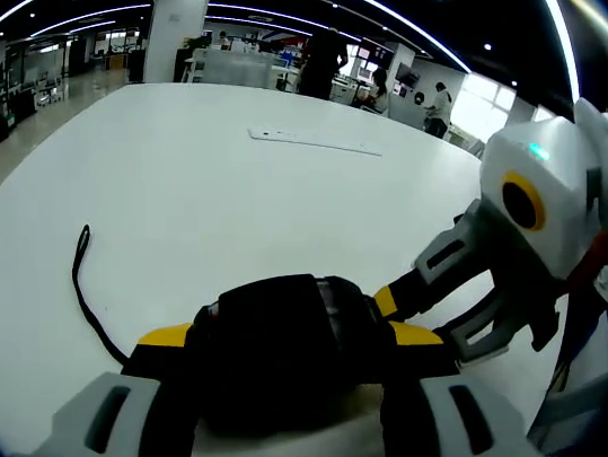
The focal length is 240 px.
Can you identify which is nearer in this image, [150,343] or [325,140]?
[150,343]

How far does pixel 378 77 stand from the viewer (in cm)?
263.0

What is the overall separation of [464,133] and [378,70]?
3.443 meters

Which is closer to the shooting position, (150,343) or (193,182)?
(150,343)

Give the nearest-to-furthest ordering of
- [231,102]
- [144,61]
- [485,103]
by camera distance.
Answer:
[231,102]
[144,61]
[485,103]

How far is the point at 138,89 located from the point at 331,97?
119.14 inches

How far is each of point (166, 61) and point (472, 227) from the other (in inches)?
220.14

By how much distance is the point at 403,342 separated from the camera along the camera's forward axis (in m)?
0.084

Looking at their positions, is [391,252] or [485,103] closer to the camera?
[391,252]

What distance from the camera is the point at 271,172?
31.3 centimetres

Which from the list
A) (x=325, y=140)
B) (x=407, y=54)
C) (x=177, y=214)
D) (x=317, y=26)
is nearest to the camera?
(x=177, y=214)

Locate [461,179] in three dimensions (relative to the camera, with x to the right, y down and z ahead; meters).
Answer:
(0.520, -0.154, 0.647)

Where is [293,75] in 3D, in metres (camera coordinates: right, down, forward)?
(-0.134, -2.120, 2.811)

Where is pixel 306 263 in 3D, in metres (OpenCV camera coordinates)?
(0.002, 0.030, 0.206)

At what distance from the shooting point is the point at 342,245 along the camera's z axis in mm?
237

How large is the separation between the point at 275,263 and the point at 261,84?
1.513 metres

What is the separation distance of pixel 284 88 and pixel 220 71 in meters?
2.080

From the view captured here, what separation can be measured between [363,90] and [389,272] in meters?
3.552

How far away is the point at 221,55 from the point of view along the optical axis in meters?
1.189

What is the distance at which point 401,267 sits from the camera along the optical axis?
0.771 feet

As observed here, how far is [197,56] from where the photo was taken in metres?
2.081

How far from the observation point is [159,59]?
3.292 meters

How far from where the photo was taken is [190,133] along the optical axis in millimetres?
349
